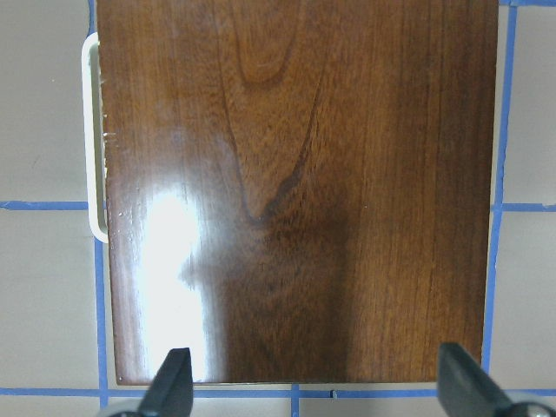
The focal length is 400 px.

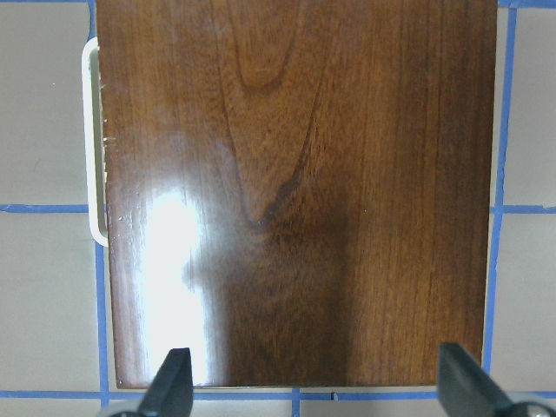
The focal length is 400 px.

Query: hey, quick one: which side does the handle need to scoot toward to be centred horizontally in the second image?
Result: right
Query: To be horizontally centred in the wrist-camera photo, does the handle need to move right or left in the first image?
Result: right
